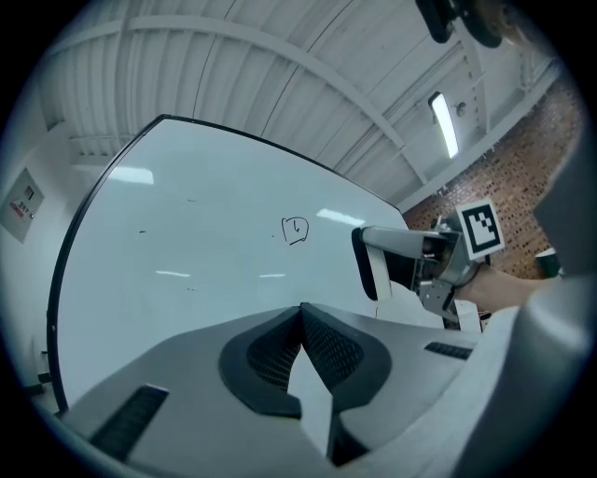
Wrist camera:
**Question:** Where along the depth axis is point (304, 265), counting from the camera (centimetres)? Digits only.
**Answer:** 21.7

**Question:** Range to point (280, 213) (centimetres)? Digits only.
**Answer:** 24.4

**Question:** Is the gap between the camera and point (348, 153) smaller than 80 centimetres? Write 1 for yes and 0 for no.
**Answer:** 0

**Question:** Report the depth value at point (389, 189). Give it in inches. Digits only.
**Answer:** 92.3

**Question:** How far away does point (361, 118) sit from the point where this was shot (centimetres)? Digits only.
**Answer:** 121.2

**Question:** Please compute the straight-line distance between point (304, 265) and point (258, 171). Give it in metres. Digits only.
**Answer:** 0.210

